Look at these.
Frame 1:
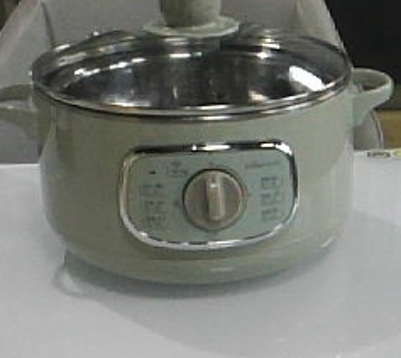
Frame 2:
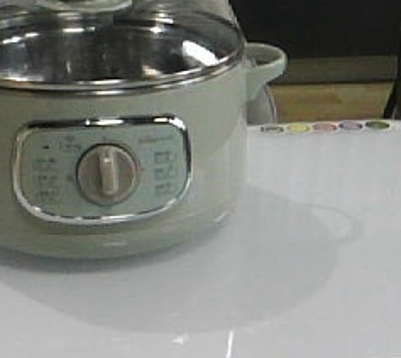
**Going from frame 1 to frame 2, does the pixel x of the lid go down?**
yes

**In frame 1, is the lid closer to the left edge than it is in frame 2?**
no

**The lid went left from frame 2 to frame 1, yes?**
no

